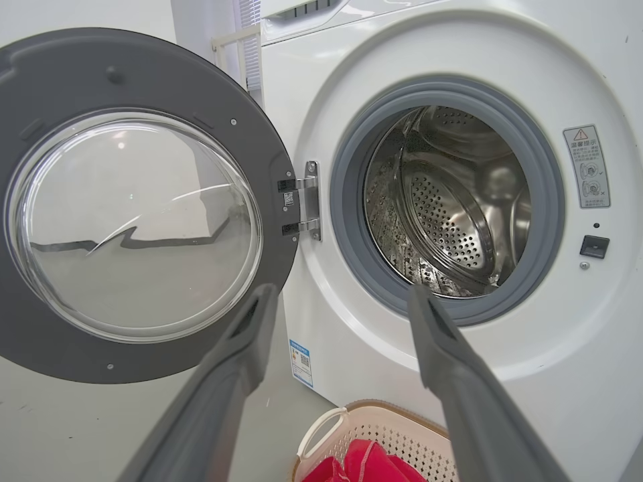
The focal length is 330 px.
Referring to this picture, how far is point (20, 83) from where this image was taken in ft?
1.164

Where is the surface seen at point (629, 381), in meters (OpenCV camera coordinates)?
(0.327, 0.148, 0.316)

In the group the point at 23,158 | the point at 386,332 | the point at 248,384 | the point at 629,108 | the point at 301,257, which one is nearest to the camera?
the point at 248,384

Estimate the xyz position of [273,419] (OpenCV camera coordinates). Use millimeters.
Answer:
(-109, 404, 713)

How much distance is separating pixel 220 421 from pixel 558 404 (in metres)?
0.467

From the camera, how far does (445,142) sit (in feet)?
2.523

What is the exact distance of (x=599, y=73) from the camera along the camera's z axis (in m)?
0.289

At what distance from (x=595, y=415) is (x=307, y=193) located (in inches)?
19.94

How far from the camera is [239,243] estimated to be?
521 millimetres

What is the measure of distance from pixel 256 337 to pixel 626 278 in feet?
1.285

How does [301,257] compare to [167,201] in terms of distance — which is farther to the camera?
[301,257]

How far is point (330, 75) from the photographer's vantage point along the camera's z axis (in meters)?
0.492

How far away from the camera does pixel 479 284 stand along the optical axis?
78.9cm

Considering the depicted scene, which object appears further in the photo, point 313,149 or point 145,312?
point 313,149

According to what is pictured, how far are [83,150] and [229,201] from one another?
0.179 m

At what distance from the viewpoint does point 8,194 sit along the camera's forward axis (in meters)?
0.367

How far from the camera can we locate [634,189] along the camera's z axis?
296 millimetres

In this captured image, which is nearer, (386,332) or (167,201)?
(167,201)

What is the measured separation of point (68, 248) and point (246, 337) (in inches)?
16.92

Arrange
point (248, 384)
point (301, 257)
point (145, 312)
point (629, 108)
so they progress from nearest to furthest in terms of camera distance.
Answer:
point (248, 384) → point (629, 108) → point (145, 312) → point (301, 257)

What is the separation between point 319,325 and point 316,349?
0.069 meters

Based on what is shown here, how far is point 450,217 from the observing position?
0.818 meters

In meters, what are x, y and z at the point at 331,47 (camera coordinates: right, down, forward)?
(0.014, -0.273, 0.483)
